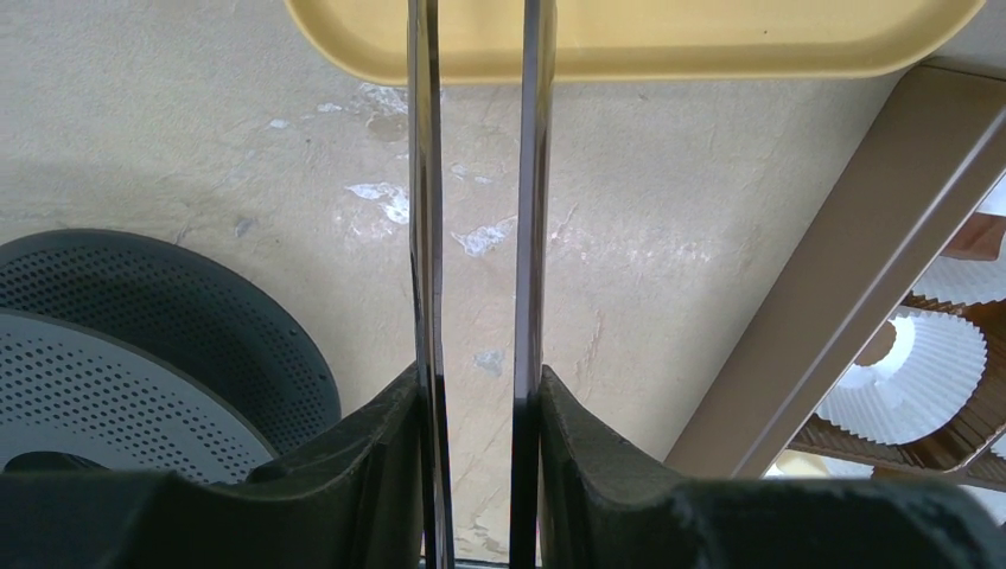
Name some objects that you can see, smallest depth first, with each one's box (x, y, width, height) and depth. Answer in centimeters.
yellow tray: [287, 0, 696, 85]; 17.6 cm
gray perforated lid: [0, 309, 275, 173]; 19.0 cm
white paper baking cup: [912, 235, 94, 70]; 21.4 cm
white paper baking cup: [816, 307, 171, 138]; 24.6 cm
dark gray perforated basket: [0, 230, 340, 224]; 24.6 cm

